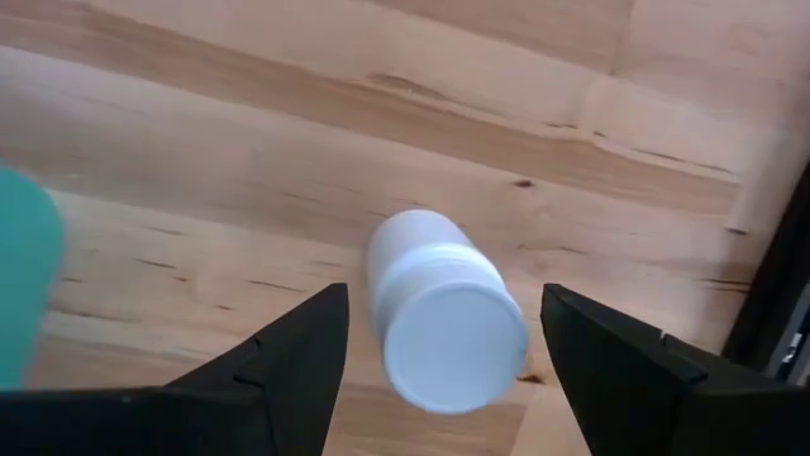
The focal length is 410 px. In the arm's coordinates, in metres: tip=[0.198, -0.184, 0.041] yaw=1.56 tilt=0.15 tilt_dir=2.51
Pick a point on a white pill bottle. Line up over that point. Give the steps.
White pill bottle: at (442, 310)
Going straight down, the gripper lands at: (451, 297)
Error right in the image ≈ -0.006 m
Error up in the image ≈ 0.004 m
Image right, in the arm's axes = (cos(yaw), sin(yaw)) = (cos(1.56), sin(1.56)) = (0.011, 1.000)
Image up, in the arm's axes = (-sin(yaw), cos(yaw)) = (-1.000, 0.011)
Move = error right · image right + error up · image up = -0.006 · (0.011, 1.000) + 0.004 · (-1.000, 0.011) = (-0.004, -0.006) m
Target = tip + move = (0.198, -0.184) + (-0.004, -0.006) = (0.194, -0.190) m
Length of the move = √((-0.004)² + (-0.006)²) = 0.007 m
Lined up before the move (within 0.02 m)? 0.007 < 0.02, so yes
